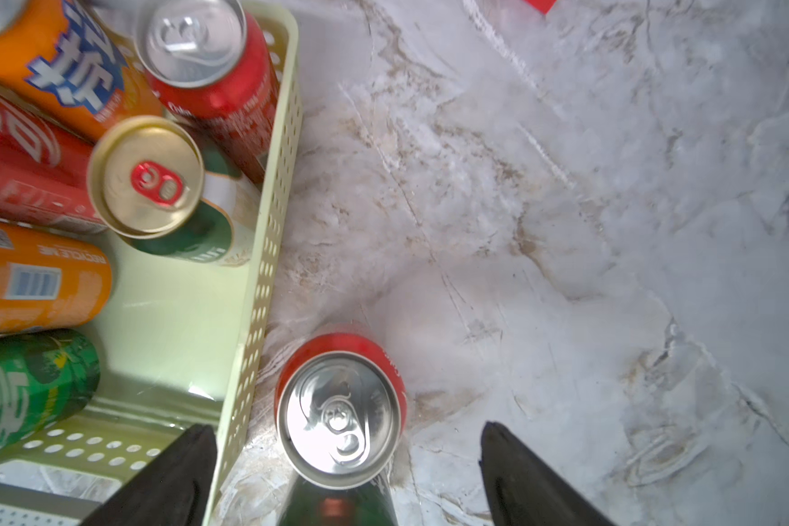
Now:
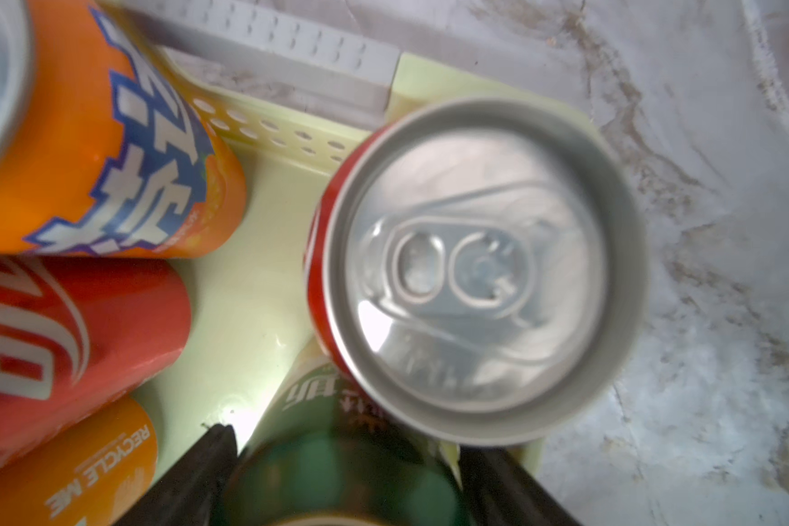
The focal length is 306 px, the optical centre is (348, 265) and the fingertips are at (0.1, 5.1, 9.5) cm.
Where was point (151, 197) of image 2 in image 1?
[87, 66]
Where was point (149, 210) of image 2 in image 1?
[86, 74]
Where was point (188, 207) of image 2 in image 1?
[112, 88]
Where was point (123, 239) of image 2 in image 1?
[74, 90]
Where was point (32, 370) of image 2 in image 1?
[30, 141]
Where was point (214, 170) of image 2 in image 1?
[129, 77]
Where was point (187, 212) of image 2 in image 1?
[112, 91]
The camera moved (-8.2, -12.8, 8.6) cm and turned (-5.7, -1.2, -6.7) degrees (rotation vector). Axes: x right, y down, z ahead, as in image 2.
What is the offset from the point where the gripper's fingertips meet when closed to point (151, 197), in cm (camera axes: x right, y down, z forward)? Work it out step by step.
Same point in image 1: (87, 66)
Lens distortion: small, but non-square pixels can throw off triangulation
Depth by eye ≈ 8.7 cm
Right of the camera = (x - centre x) * depth / focal length = (151 - 348) * 8.7 / 306 = -5.6 cm
Down from the camera = (y - centre y) * depth / focal length = (197 - 265) * 8.7 / 306 = -1.9 cm
From the fingertips = (right, down, depth) - fingertips = (-5.6, -1.9, 8.7) - (0.1, 5.1, 9.5) = (-5.7, -7.0, -0.8) cm
If I closed now, would that point be between the fingertips? no
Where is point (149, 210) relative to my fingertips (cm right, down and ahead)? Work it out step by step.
Same point in image 1: (86, 74)
Lens distortion: small, but non-square pixels can throw off triangulation
Depth by eye ≈ 9.0 cm
Right of the camera = (x - centre x) * depth / focal length = (149 - 348) * 9.0 / 306 = -5.9 cm
Down from the camera = (y - centre y) * depth / focal length = (210 - 265) * 9.0 / 306 = -1.6 cm
From the fingertips = (right, down, depth) - fingertips = (-5.9, -1.6, 9.0) - (0.1, 5.1, 9.5) = (-6.0, -6.7, -0.5) cm
If I closed now, would that point be between the fingertips? no
